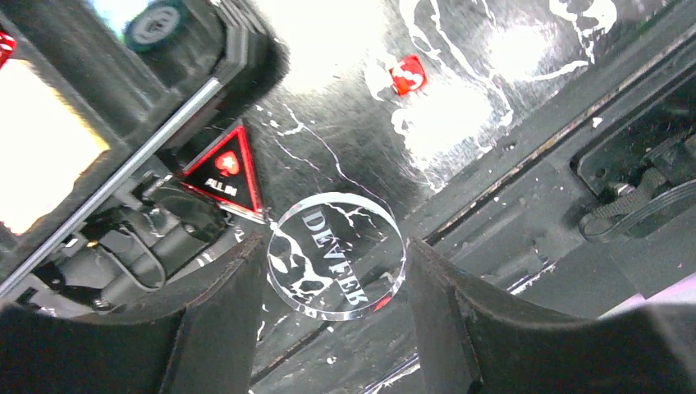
(1) I'm checking: point (30,261) further than 9.3 centimeters from the camera? Write 1 for yes and 0 for no.
Solution: 1
(2) I'd like to know the distance between point (528,178) and point (533,207). (Unit: cm)
Solution: 2.0
(3) Point (351,354) is how far from the camera? (Unit: cm)
Solution: 27.7
(4) Tell me how far into the scene point (533,207) sits, measured from the camera. (Unit: cm)
Solution: 23.1
(5) How far away from the viewer does point (378,37) sit? (Unit: cm)
Solution: 20.4
